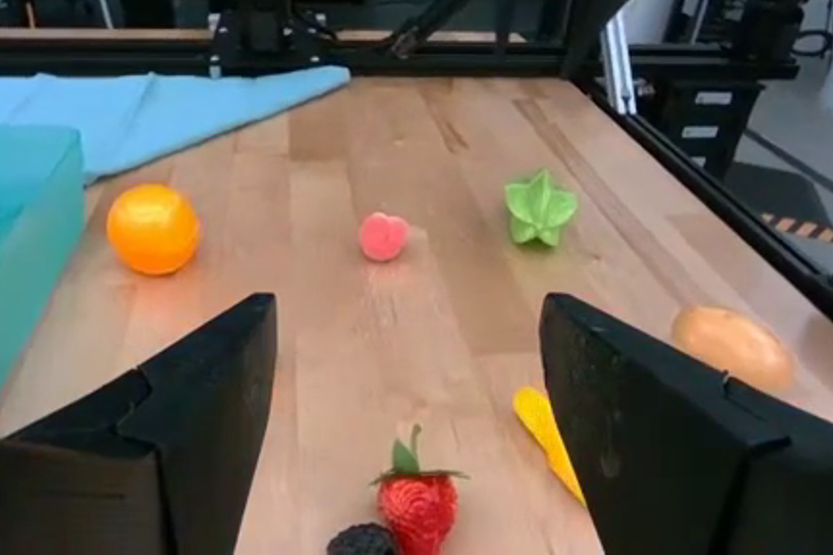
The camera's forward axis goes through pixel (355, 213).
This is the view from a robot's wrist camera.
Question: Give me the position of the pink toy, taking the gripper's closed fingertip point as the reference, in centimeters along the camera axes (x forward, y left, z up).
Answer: 29.6, -0.9, 0.9

